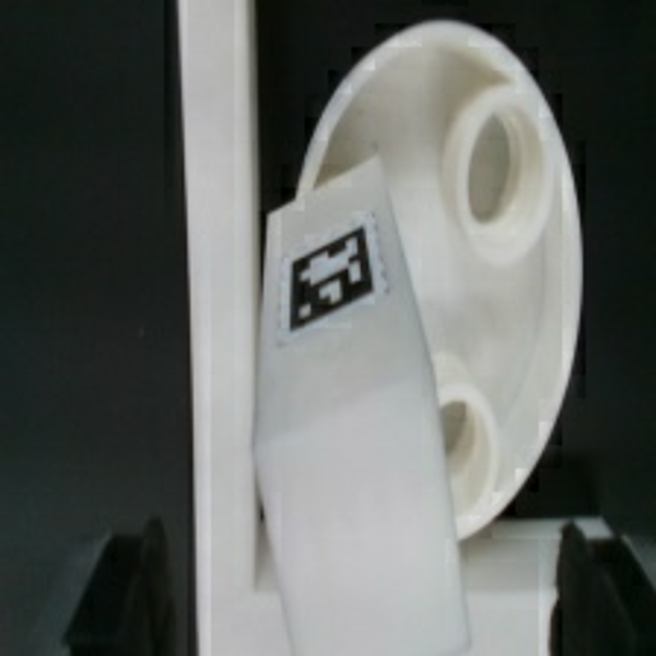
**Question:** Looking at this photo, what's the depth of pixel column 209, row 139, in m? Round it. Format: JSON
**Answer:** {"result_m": 0.14}

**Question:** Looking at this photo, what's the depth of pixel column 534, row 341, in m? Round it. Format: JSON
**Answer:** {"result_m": 0.19}

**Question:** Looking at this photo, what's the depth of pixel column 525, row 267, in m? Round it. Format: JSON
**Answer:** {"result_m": 0.18}

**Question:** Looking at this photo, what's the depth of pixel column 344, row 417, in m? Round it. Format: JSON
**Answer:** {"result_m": 0.09}

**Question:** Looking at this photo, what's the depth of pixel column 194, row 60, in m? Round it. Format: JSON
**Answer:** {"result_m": 0.14}

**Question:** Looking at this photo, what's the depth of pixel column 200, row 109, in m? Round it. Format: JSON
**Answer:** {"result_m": 0.14}

